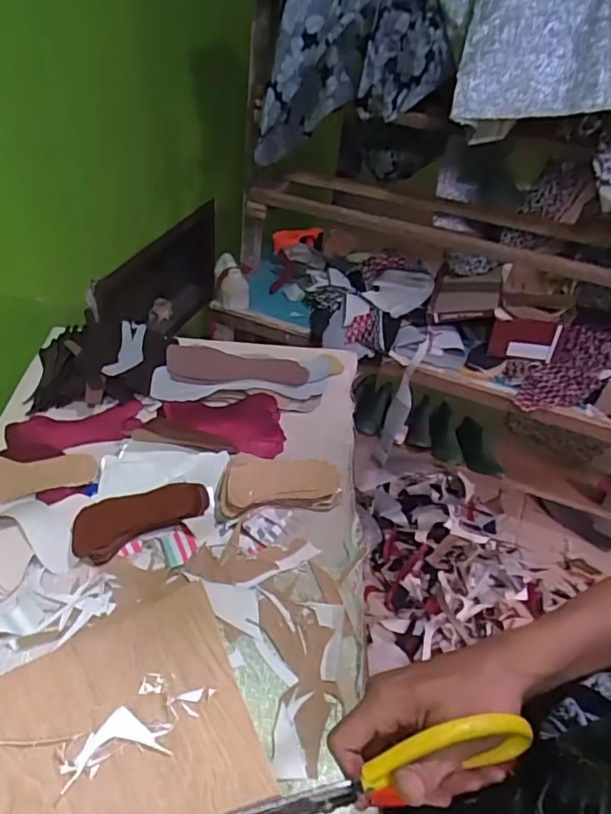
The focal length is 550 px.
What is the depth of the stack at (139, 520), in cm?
79.6
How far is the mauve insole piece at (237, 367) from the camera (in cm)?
101.3
